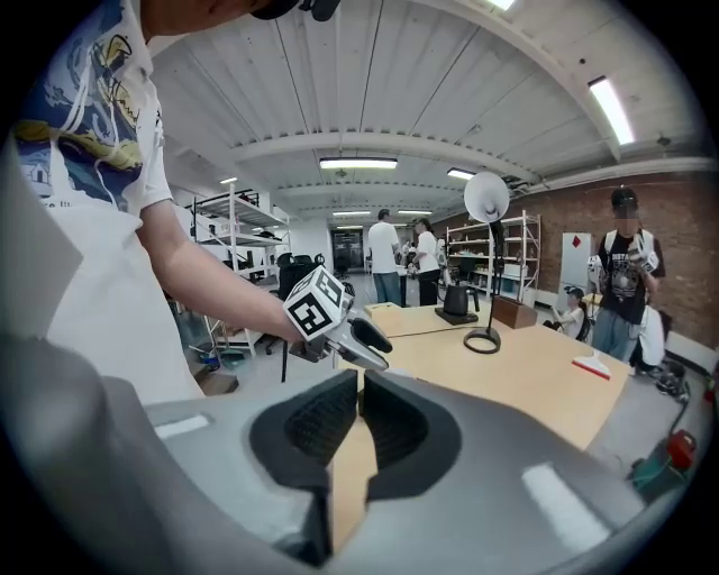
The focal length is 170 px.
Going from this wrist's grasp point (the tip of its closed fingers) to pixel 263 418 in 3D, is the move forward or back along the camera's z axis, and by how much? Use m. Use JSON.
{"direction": "back", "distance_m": 0.061}

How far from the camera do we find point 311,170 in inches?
116.54

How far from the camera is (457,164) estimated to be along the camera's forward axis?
2494 mm

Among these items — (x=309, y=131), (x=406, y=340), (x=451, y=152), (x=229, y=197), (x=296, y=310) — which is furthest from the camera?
(x=451, y=152)

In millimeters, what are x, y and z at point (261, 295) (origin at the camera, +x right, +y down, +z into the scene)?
(-171, 18, 265)

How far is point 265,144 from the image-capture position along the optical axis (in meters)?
1.818

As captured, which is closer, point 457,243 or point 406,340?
point 406,340

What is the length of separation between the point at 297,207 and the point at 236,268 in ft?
12.717

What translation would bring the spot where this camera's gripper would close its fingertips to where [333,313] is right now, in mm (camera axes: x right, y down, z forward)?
(-31, -14, 118)

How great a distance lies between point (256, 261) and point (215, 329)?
165.75 inches

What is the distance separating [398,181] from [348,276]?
2983 millimetres

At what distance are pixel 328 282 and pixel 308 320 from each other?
6.6cm

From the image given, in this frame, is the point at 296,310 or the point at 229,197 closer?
the point at 296,310

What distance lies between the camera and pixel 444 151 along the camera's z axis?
2086 mm

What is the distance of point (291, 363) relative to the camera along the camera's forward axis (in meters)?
1.663

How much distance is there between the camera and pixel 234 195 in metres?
1.456

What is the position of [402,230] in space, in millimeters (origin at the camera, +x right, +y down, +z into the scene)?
(1278, -1696, 5070)

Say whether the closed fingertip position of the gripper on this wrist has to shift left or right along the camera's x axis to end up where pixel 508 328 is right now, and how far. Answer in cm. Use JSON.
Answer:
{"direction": "right", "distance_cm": 70.0}

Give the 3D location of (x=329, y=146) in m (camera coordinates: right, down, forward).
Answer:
(-0.448, -1.949, 1.974)

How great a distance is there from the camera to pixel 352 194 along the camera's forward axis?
431.3 cm

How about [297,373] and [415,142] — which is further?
[415,142]

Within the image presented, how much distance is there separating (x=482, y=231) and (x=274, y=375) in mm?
5407

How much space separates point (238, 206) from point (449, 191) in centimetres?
488.2

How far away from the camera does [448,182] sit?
11.874ft

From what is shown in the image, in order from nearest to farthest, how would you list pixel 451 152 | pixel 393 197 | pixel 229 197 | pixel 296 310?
pixel 296 310 → pixel 229 197 → pixel 451 152 → pixel 393 197

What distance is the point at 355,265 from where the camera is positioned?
16.764 ft

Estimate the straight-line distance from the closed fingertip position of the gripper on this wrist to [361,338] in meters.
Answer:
0.217
